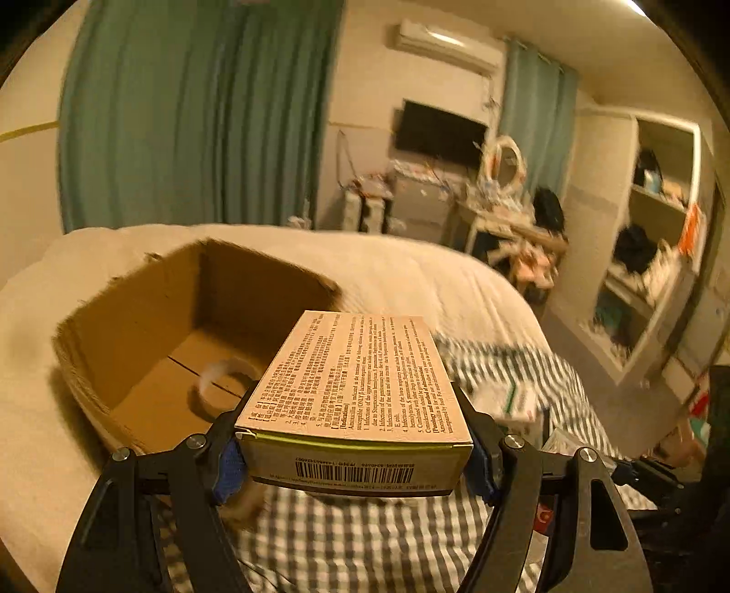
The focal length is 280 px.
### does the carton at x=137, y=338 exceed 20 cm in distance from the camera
yes

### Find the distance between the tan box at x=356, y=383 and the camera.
9.7 cm or so.

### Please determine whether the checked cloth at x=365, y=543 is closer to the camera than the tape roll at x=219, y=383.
yes

